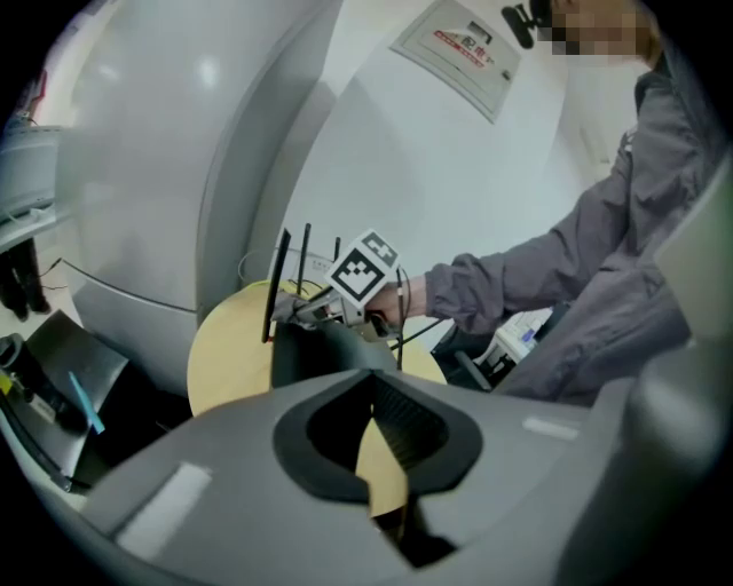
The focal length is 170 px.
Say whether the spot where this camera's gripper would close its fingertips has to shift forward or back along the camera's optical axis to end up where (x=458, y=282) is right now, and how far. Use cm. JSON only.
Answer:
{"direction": "forward", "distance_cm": 10.9}

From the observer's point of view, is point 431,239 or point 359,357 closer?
point 359,357

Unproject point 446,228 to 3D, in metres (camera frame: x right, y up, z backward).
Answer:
(0.294, 0.239, -0.595)

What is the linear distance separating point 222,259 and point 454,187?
801mm

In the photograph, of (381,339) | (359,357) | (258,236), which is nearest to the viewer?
(381,339)

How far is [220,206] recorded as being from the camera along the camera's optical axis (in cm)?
29.4

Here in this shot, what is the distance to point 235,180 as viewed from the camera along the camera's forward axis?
1.032 feet

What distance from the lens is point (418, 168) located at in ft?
1.606

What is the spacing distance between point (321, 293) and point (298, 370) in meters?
0.139

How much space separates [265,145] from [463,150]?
2.171 feet

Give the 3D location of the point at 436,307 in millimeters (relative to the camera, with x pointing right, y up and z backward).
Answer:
(96, -21, -230)

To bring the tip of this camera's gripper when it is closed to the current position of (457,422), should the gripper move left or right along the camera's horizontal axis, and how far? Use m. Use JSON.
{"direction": "right", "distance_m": 0.025}

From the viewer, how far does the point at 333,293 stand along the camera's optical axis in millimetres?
256

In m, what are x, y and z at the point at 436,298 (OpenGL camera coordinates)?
(0.094, -0.009, -0.226)

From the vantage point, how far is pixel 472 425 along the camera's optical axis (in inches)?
1.89

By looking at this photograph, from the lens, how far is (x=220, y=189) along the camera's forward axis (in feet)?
0.848

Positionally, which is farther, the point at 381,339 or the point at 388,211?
the point at 388,211

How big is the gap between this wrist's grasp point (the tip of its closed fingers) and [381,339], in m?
0.166

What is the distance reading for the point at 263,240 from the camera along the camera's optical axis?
68.7 centimetres

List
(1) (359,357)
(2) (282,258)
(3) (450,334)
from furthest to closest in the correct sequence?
1. (3) (450,334)
2. (1) (359,357)
3. (2) (282,258)

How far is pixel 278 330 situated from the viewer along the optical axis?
28.3cm

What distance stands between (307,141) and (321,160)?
9.70 inches

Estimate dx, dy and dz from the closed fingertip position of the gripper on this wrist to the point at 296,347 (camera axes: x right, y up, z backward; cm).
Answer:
(-12.8, -4.0, -16.1)

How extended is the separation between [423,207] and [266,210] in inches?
24.88

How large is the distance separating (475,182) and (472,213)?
0.120 metres

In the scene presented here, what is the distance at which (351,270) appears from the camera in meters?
0.210

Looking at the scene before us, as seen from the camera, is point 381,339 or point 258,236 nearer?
point 381,339
